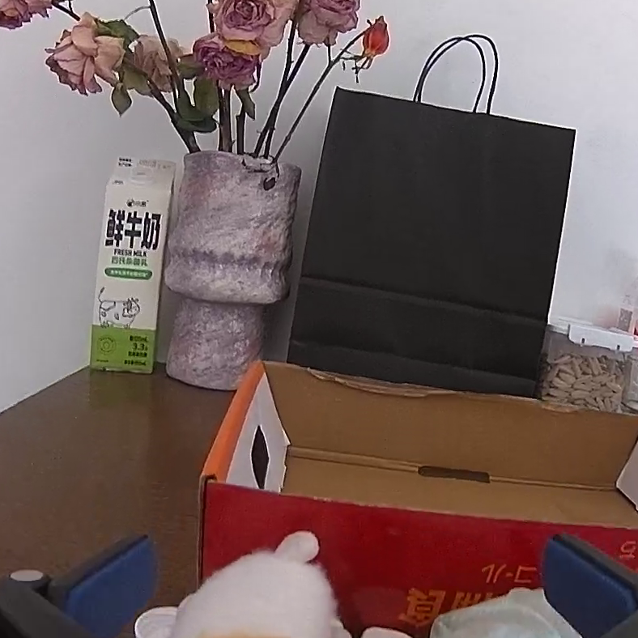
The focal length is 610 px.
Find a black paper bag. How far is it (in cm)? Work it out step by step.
Pixel: (438, 211)
Edge pixels: (311, 214), (557, 255)
Apparent size = sqrt((557 - 311)**2 + (255 - 214)**2) = 249 px
True size ~ 24.8 cm
Depth = focal length * true size / apparent size = 610 * 24.8 / 249 = 60.8 cm
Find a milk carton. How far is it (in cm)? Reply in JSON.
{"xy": [137, 200], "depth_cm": 58.5}
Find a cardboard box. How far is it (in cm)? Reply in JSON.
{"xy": [420, 478], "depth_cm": 45.8}
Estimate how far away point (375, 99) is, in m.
0.560
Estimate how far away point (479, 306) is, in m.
0.588
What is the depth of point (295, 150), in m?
0.651
